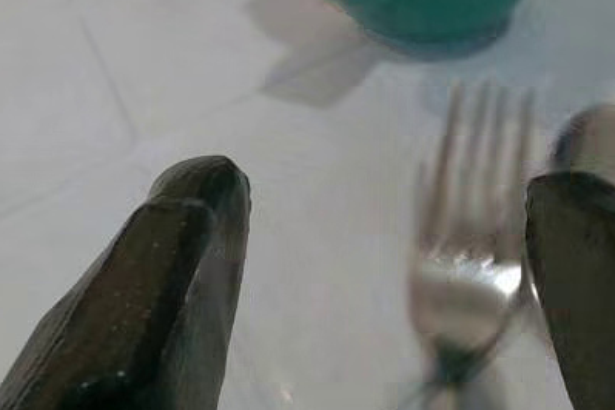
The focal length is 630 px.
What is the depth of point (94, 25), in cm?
24.5
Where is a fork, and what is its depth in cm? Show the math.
Location: (469, 282)
Opposite edges: (410, 306), (513, 309)
Apparent size = sqrt((513 - 410)^2 + (309 - 306)^2) = 103 px
Real size ≈ 2.3 cm
Distance = focal length * real size / apparent size = 630 * 2.3 / 103 = 14.1 cm
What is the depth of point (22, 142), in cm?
19.3
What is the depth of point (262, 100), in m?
0.203
